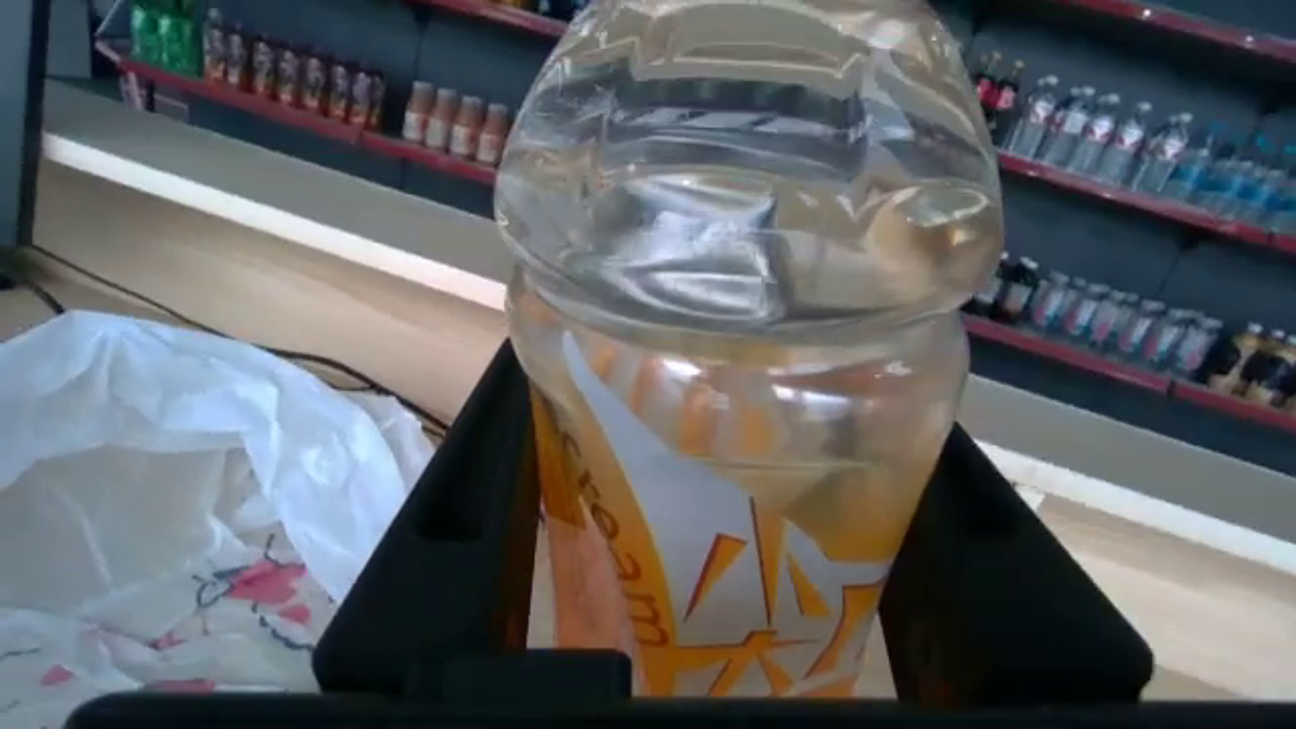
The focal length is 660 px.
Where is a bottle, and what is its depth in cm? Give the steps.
Location: (1118, 154)
Opposite edges: (1106, 180), (1145, 102)
Apparent span = sqrt((1145 - 1106)^2 + (180 - 102)^2) = 87 px
Actual span: about 21.5 cm
Distance from the camera = focal length * actual span / apparent span = 660 * 21.5 / 87 = 163.1 cm
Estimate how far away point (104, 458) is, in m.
0.403
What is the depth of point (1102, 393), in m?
1.725
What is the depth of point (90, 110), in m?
0.543
